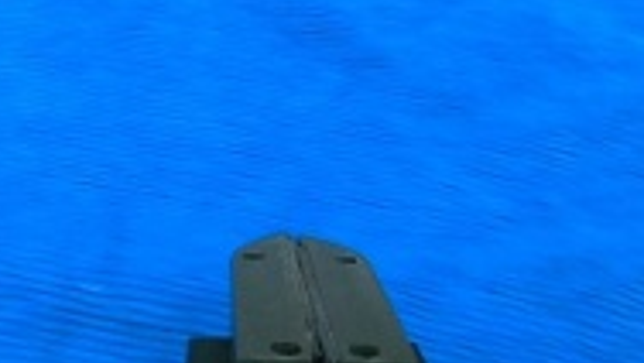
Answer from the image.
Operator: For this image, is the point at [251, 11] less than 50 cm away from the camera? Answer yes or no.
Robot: Yes.
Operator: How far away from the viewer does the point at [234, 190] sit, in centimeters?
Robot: About 16.5 cm.
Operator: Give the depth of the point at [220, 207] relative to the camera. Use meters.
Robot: About 0.162 m.
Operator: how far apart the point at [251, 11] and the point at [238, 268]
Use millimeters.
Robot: About 115 mm.
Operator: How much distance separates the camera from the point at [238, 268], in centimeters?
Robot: About 10.2 cm.
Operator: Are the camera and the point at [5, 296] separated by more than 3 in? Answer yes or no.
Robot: Yes.
